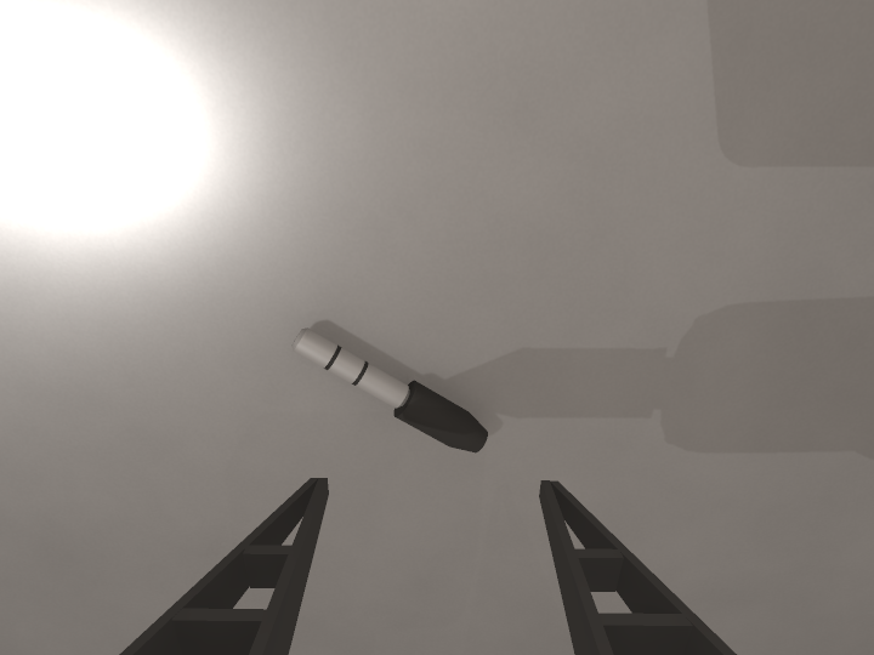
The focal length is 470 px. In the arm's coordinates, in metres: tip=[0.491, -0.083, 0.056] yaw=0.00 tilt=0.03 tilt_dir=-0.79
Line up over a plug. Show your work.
Plug: pixel (398, 394)
Where the gripper would land: (432, 412)
Gap right in the image: about -0.008 m
Gap up in the image: about 0.004 m
Image right, in the arm's axes = (cos(yaw), sin(yaw)) = (cos(0.00), sin(0.00)) = (1.000, 0.000)
Image up, in the arm's axes = (-sin(yaw), cos(yaw)) = (0.000, 1.000)
Move = gap right * image right + gap up * image up = -0.008 * (1.000, 0.000) + 0.004 * (0.000, 1.000) = (-0.008, 0.004) m
New position = tip + move = (0.491, -0.083) + (-0.008, 0.004) = (0.483, -0.079) m
Distance to move = sqrt((-0.008)^2 + 0.004^2) = 0.009 m
Lined up already (within 0.02 m)? 0.009 < 0.02, so yes
